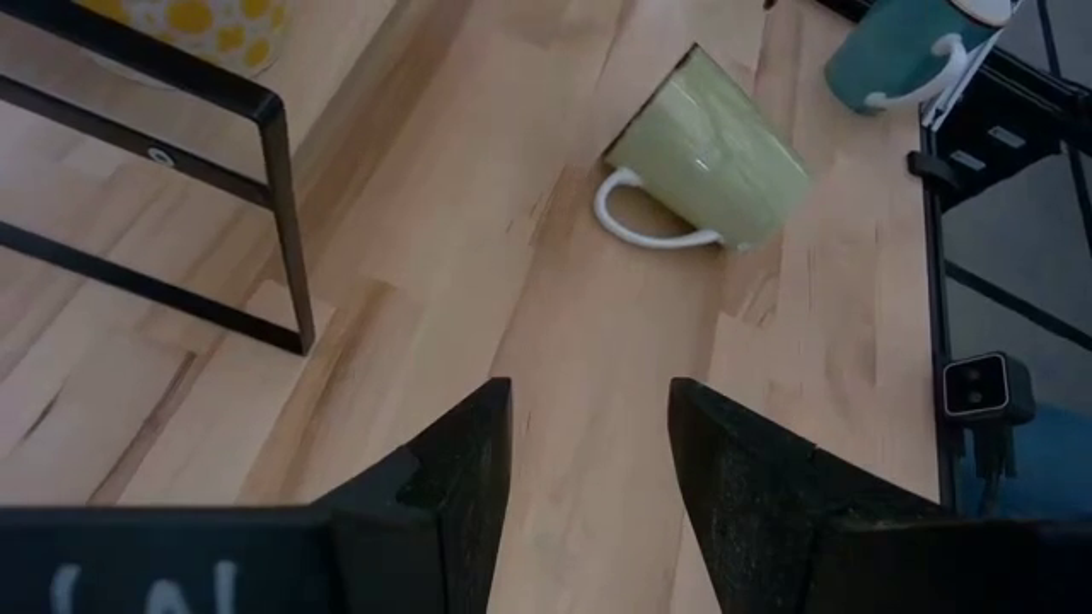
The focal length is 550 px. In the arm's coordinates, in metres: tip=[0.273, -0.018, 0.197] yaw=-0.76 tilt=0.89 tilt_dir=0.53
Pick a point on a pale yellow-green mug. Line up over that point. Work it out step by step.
Pale yellow-green mug: pixel (695, 152)
Where the gripper would land: (442, 531)
Offset right in the picture ≈ 0.126 m
Offset up in the picture ≈ 0.220 m
Picture right, in the arm's axes = (cos(yaw), sin(yaw)) = (cos(-0.76), sin(-0.76)) = (0.725, -0.689)
Picture up, in the arm's axes = (-sin(yaw), cos(yaw)) = (0.689, 0.725)
Move = offset right · picture right + offset up · picture up = 0.126 · (0.725, -0.689) + 0.220 · (0.689, 0.725) = (0.243, 0.073) m
Goal = tip + move = (0.273, -0.018) + (0.243, 0.073) = (0.516, 0.055) m
Length of the move = √(0.243² + 0.073²) = 0.254 m
Lined up already (within 0.02 m)? 0.254 ≥ 0.02, so no
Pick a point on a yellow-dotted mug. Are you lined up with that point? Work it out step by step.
Yellow-dotted mug: pixel (229, 31)
Where the gripper would land: (442, 531)
Offset right in the picture ≈ -0.104 m
Offset up in the picture ≈ 0.122 m
Picture right, in the arm's axes = (cos(yaw), sin(yaw)) = (cos(-0.76), sin(-0.76)) = (0.725, -0.689)
Picture up, in the arm's axes = (-sin(yaw), cos(yaw)) = (0.689, 0.725)
Move = offset right · picture right + offset up · picture up = -0.104 · (0.725, -0.689) + 0.122 · (0.689, 0.725) = (0.009, 0.160) m
Goal = tip + move = (0.273, -0.018) + (0.009, 0.160) = (0.282, 0.142) m
Length of the move = √(0.009² + 0.160²) = 0.160 m
Lined up (within 0.02 m)? 0.160 ≥ 0.02, so no
